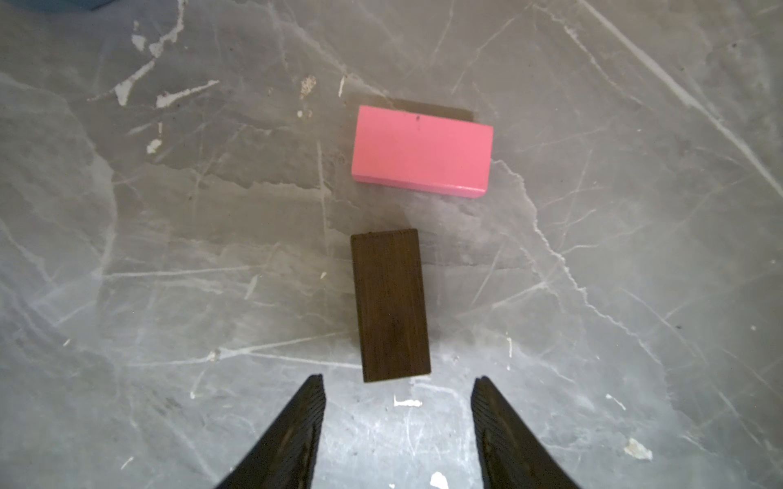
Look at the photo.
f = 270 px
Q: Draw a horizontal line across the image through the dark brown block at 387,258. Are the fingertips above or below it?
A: below
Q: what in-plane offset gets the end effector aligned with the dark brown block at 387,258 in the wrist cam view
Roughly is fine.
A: 0 cm to the left and 3 cm up
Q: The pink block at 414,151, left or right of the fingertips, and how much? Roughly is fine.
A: 1 cm to the right
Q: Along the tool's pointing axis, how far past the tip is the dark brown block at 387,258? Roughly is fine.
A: 4 cm
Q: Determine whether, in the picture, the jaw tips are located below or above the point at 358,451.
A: above
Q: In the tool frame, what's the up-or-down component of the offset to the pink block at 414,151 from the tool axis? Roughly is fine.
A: 6 cm up
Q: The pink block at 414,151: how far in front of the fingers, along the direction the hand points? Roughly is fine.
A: 6 cm
